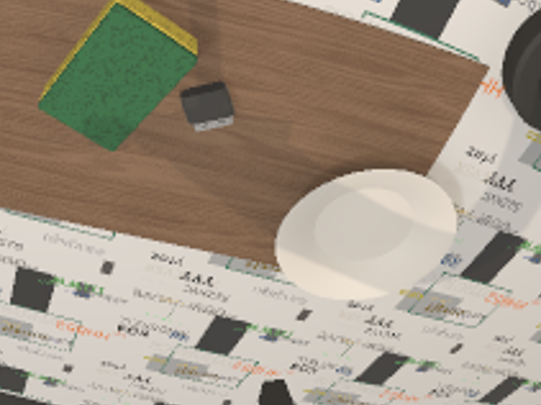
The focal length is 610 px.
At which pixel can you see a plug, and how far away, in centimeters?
(208, 106), 38.2 centimeters

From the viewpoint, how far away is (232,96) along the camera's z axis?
39.1 cm

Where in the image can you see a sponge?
(119, 70)

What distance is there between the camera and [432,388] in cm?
67.9

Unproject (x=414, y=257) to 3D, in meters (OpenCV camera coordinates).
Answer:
(0.119, 0.044, 0.495)

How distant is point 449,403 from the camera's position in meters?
0.710

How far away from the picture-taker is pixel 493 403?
72.2cm

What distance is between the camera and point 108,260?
1.627 ft

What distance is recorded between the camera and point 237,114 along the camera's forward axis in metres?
0.401

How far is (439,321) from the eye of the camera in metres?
0.586

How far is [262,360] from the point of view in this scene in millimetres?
614

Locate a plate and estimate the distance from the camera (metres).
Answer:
[365, 234], 0.484 metres
